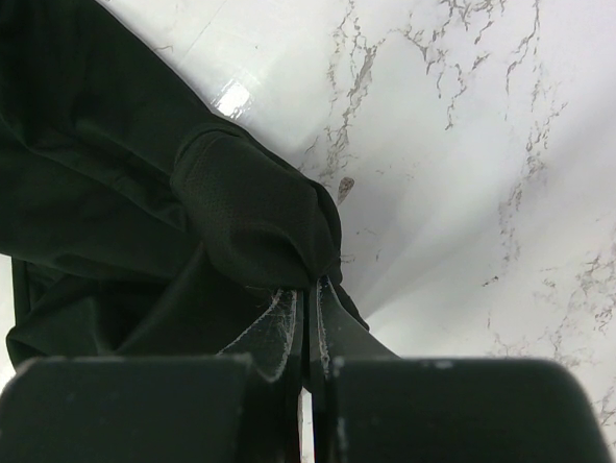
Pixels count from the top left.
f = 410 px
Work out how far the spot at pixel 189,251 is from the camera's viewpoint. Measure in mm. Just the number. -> 215
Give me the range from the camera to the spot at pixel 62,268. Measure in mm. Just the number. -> 218
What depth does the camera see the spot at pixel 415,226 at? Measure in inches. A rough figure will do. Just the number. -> 9
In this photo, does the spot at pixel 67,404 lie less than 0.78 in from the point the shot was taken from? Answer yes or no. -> no
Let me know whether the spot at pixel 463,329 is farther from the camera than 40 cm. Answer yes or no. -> no
